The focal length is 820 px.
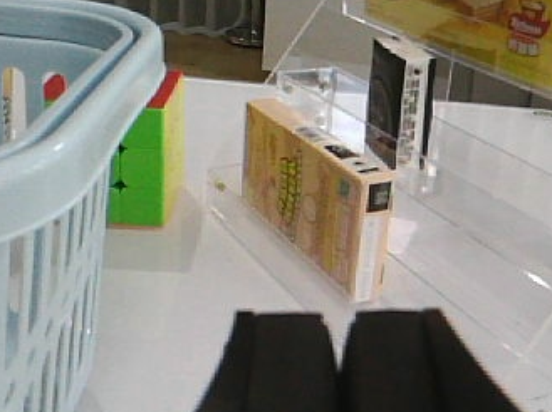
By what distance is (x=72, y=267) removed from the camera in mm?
339

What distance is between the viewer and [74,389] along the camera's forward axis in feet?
1.266

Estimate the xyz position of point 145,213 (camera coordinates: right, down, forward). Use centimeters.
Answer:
(-9.0, 0.5, 58.1)

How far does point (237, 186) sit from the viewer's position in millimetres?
622

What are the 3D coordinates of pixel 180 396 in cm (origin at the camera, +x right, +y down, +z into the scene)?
(-4.7, 9.5, 42.7)

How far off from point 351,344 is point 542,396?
34.4cm

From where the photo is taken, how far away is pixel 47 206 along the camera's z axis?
22.4 cm

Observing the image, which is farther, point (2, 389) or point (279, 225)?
point (279, 225)

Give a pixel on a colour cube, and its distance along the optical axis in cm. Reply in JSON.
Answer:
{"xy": [148, 153], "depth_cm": 56.1}

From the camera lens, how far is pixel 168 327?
1.578 ft

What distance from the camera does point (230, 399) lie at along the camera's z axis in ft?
0.306

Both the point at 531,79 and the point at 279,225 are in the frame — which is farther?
the point at 279,225

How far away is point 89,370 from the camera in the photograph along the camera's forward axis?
41.7 centimetres

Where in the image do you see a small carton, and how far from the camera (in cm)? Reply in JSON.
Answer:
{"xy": [316, 195], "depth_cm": 51.4}

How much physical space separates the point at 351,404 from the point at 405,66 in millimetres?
405

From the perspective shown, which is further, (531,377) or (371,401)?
(531,377)

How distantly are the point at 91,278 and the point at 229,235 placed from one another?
20.7cm

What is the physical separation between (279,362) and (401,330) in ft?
0.058

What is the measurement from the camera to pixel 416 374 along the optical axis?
99mm
